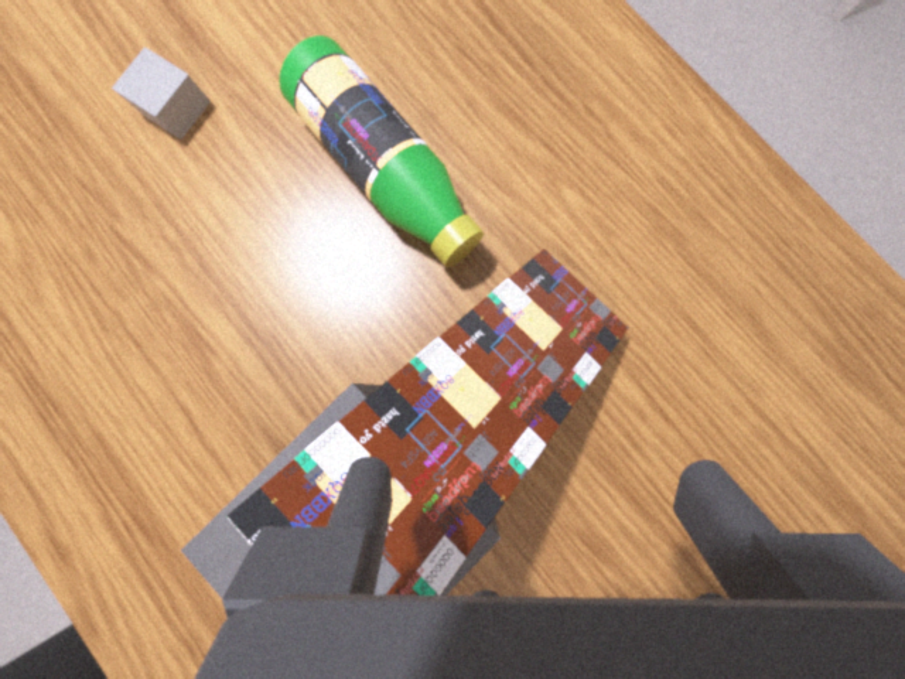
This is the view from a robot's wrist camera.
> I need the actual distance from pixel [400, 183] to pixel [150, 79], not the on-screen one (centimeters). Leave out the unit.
18.2
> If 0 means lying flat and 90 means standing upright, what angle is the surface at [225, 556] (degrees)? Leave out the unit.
0
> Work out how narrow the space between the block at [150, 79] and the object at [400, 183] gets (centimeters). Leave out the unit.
6.2
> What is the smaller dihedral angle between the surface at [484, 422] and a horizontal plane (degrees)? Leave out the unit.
31
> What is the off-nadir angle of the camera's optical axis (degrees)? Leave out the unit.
7
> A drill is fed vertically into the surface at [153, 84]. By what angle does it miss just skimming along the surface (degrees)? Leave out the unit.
90
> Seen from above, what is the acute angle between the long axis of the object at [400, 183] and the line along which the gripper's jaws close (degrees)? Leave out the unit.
50
